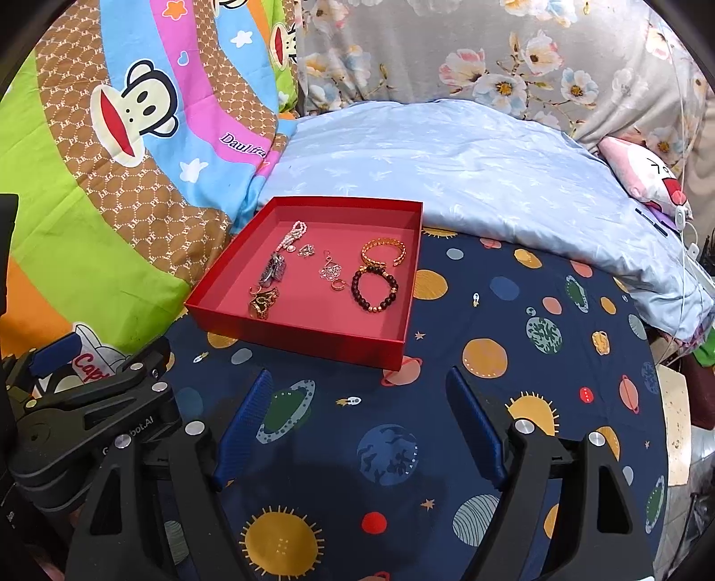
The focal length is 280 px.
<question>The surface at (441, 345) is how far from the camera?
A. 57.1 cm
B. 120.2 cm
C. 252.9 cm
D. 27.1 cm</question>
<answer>D</answer>
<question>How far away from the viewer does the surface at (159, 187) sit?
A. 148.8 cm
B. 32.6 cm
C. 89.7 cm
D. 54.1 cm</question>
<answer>B</answer>
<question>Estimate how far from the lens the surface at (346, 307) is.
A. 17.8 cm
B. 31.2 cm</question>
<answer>B</answer>
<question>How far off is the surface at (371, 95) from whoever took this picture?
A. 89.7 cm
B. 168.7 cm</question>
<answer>A</answer>
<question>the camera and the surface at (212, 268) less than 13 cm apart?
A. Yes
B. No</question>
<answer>B</answer>
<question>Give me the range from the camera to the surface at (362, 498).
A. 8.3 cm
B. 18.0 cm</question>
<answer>B</answer>
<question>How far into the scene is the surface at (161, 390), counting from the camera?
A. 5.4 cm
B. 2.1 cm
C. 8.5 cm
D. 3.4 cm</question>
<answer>C</answer>
